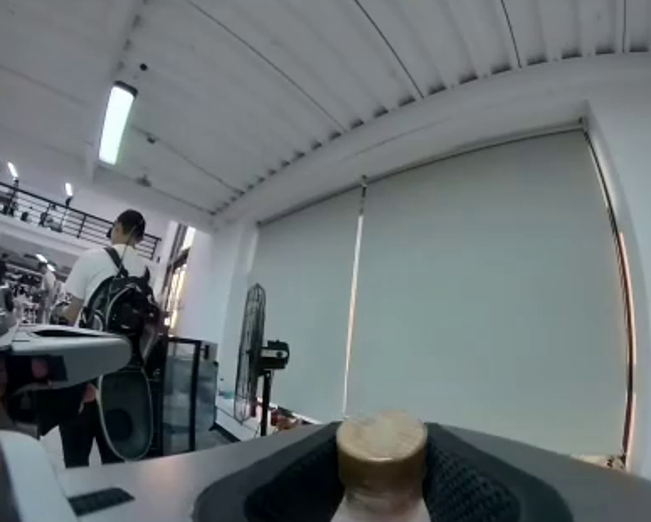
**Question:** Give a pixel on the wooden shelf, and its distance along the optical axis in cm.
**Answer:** I can't answer that: there isn't a wooden shelf in the photo.

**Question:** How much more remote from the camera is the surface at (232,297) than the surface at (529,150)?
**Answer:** ~176 cm

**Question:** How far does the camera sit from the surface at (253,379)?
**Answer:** ~126 cm

